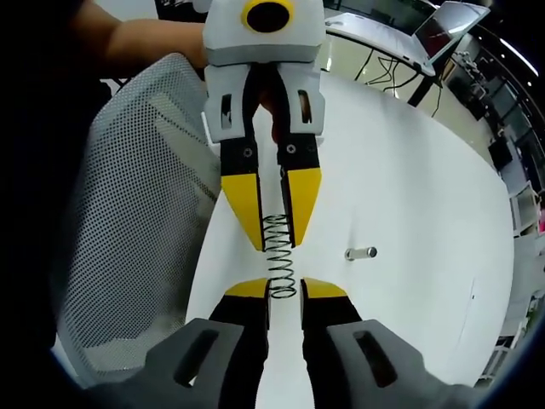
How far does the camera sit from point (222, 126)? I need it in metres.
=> 0.100m
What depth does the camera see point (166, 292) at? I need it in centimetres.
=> 19.0cm
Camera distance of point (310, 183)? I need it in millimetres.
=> 107mm
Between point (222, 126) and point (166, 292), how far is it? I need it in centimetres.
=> 22.8cm
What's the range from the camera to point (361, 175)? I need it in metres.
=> 0.261m
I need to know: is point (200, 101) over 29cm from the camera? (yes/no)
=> no
